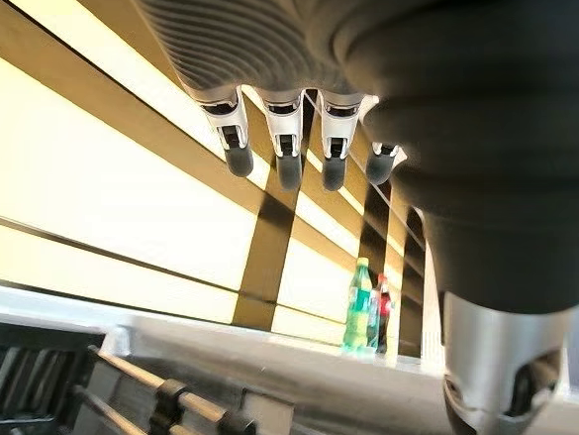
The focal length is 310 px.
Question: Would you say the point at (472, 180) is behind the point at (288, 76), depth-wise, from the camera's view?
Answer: No

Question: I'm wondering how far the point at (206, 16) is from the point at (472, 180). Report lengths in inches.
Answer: 2.6 in

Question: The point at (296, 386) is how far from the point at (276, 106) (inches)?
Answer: 6.4 in

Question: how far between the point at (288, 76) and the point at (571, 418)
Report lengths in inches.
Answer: 5.8 in

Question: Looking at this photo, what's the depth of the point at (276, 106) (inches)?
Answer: 5.8 in

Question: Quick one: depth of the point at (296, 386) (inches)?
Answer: 7.3 in

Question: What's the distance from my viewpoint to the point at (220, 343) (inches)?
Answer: 10.2 in

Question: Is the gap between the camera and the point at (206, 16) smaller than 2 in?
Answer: No

